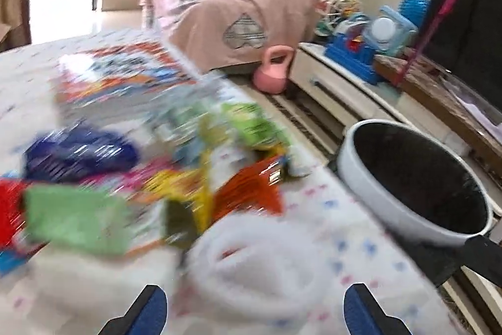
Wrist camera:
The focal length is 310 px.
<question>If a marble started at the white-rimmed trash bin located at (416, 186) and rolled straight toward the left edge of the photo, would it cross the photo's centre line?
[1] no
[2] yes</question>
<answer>2</answer>
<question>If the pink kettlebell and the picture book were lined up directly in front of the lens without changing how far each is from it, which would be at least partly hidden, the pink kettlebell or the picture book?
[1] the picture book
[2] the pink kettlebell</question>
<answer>2</answer>
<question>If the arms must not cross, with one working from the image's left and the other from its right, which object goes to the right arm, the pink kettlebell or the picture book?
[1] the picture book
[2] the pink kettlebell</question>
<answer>2</answer>
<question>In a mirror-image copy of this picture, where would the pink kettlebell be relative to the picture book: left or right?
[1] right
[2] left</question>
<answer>2</answer>
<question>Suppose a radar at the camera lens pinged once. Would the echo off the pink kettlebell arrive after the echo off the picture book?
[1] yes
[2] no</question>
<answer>1</answer>
